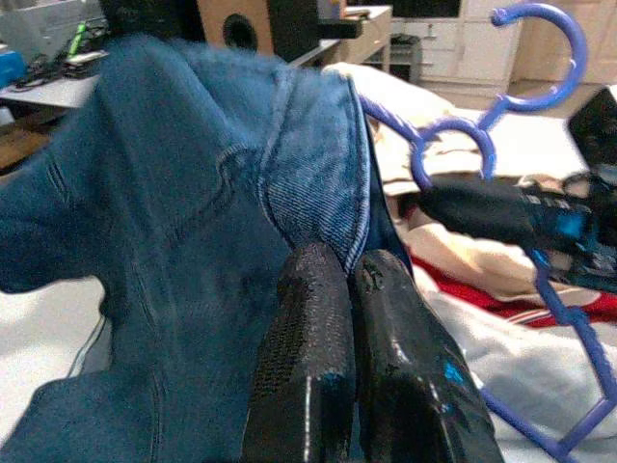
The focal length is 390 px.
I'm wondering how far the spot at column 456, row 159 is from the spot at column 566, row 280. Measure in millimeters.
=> Close to 277 mm.
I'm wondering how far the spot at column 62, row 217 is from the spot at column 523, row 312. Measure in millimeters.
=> Close to 370 mm.
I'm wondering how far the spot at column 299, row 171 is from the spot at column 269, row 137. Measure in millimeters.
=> Close to 18 mm.
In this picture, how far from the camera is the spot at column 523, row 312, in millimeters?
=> About 360 mm.
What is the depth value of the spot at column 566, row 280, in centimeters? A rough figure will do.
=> That's 20 cm.
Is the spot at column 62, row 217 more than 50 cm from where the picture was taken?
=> no
